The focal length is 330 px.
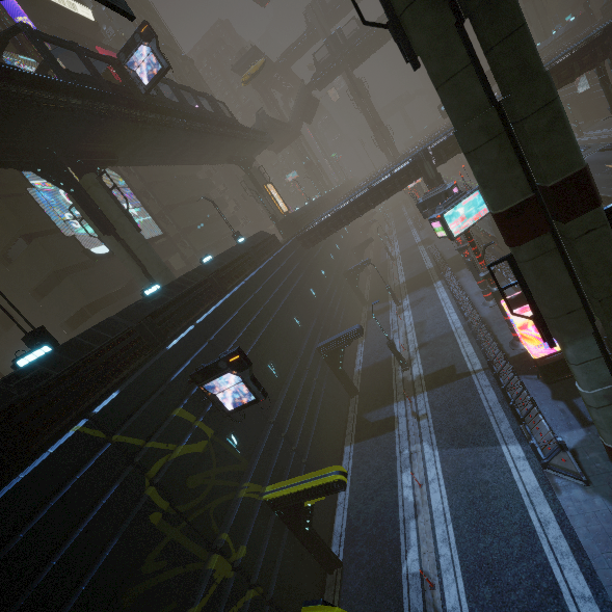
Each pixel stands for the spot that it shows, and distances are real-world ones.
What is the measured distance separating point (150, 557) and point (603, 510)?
46.4 feet

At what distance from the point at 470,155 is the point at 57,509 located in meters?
13.5

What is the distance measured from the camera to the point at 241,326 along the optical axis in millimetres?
17565

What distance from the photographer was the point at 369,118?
61727 mm

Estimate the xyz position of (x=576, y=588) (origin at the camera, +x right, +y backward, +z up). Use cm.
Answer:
(787, -959, -825)

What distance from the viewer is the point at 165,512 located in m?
9.96

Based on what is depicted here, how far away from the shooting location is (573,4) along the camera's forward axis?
63.5 meters

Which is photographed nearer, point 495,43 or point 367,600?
point 495,43

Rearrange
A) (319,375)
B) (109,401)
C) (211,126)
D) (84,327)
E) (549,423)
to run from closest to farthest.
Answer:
(109,401) < (549,423) < (319,375) < (84,327) < (211,126)

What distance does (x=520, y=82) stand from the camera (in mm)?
8004

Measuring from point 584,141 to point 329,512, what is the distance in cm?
5714

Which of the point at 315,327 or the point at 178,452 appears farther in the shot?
the point at 315,327

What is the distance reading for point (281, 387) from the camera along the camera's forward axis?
18.4 metres

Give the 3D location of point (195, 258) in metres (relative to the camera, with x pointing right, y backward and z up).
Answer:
(-13.13, -39.56, 5.66)

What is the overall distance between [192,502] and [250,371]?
464cm

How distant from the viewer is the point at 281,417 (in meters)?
16.7

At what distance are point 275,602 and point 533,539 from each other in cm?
912

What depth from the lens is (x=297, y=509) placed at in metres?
12.9

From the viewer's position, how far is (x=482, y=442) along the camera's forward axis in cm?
1549

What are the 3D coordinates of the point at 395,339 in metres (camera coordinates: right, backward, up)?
(7.80, -29.14, -2.93)

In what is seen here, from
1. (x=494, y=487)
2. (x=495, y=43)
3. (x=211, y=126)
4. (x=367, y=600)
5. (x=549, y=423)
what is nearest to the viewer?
(x=495, y=43)

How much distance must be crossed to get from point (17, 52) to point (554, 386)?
4297 cm
